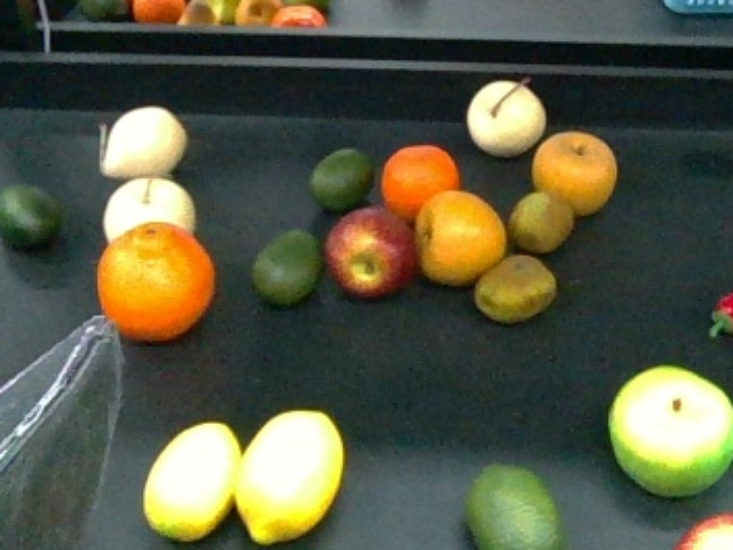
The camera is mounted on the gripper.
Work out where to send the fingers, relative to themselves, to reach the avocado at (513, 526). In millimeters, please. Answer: It needs 70 mm right, 366 mm down and 245 mm forward.
